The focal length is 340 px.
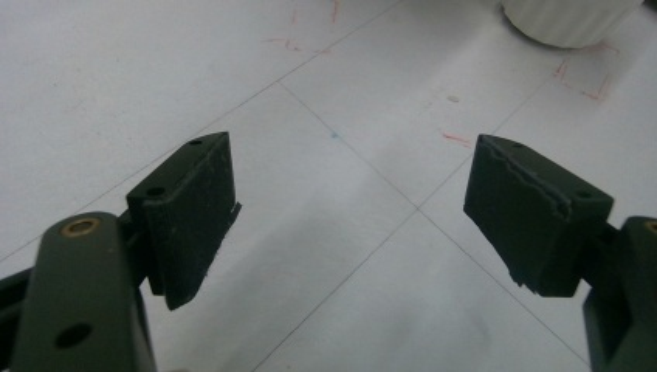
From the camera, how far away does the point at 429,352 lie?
0.120 metres

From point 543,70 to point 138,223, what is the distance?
0.205 meters

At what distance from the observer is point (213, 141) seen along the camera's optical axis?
0.096 m

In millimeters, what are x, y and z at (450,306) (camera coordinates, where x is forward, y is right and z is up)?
(127, 46, -45)

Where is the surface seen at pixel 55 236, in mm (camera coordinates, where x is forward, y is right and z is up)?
(68, -56, -10)

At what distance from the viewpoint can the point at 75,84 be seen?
0.541ft

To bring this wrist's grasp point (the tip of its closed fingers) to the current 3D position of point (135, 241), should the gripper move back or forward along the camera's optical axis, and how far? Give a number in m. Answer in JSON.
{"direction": "back", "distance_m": 0.035}

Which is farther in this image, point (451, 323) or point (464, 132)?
point (464, 132)

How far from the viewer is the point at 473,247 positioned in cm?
13.8

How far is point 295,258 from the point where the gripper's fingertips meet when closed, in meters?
0.045

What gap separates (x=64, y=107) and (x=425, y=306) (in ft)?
0.606

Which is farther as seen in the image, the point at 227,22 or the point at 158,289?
the point at 227,22

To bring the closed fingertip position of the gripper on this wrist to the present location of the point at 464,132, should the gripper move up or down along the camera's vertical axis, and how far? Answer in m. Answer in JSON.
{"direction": "up", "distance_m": 0.021}

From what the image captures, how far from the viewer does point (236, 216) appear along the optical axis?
136mm

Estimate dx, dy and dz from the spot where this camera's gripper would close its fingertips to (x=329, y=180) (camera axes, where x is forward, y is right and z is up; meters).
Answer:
(0.040, -0.004, -0.002)

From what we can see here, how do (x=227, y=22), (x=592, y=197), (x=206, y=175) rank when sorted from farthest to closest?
1. (x=227, y=22)
2. (x=206, y=175)
3. (x=592, y=197)

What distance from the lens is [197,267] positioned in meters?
0.085

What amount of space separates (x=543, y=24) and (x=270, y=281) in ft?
0.615

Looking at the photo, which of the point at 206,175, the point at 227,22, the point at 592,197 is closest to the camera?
the point at 592,197

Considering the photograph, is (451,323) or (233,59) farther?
(233,59)

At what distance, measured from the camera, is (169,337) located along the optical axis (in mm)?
118

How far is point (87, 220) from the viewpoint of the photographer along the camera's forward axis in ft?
0.241

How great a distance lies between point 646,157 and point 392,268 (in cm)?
13.5

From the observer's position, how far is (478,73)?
180mm

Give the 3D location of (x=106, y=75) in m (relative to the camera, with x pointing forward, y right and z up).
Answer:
(0.168, -0.112, 0.056)

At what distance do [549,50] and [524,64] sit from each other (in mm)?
21

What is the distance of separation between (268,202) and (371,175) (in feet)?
0.151
